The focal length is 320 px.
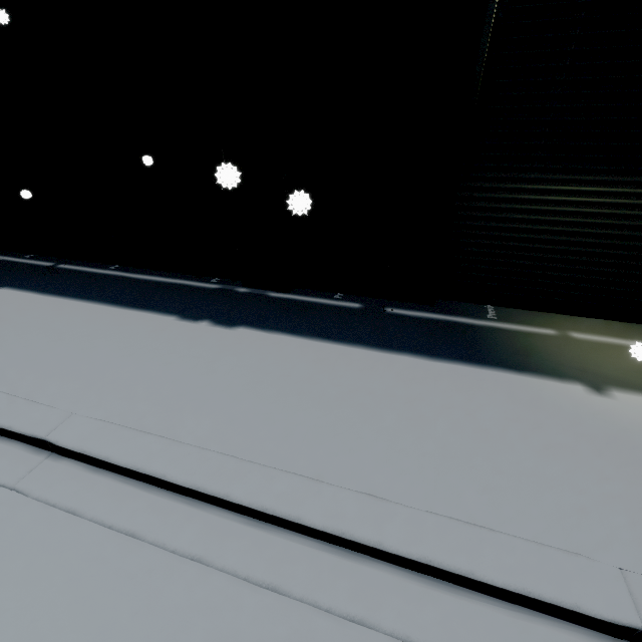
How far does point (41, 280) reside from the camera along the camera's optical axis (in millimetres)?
6539

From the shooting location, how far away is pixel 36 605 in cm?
233

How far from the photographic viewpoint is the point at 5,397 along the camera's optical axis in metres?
3.68

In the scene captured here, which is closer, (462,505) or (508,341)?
(462,505)

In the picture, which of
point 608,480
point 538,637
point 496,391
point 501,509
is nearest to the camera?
point 538,637

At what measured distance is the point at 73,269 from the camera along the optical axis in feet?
23.0

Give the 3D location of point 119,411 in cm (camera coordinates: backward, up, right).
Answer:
(-354, -100, -221)

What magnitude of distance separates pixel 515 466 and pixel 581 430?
97 centimetres

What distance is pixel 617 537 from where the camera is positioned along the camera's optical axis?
8.00 ft

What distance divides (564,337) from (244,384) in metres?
4.57

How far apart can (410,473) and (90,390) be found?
12.2 feet

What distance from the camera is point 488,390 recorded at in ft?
12.4

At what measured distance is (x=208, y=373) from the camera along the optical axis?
4.05 meters

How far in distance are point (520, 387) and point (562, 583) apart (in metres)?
2.04

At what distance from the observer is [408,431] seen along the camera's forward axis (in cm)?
327

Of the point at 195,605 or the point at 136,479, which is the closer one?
the point at 195,605

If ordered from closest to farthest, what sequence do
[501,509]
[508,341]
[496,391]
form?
[501,509] < [496,391] < [508,341]

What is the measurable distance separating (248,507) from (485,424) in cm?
246

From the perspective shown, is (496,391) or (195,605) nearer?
(195,605)

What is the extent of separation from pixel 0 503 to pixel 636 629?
5019mm

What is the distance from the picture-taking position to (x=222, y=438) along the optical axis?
127 inches

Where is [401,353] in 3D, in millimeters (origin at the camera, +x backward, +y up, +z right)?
(-4379, -445, 1102)

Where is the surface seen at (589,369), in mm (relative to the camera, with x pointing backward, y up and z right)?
(-4074, -617, 3406)
